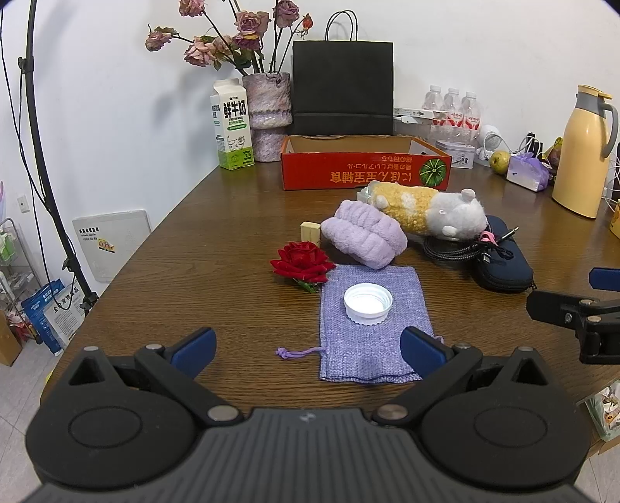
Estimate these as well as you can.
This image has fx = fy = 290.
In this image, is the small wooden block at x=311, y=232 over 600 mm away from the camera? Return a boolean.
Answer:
False
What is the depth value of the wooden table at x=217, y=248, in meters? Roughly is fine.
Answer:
0.36 m.
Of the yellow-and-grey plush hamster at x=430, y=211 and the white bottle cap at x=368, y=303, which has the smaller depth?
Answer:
The white bottle cap.
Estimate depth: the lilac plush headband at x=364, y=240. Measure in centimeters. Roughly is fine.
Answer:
28 cm.
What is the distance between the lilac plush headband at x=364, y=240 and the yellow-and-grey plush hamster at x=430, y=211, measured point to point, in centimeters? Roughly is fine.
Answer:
8 cm.
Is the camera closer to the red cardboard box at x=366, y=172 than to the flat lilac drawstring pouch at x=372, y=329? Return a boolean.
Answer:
False
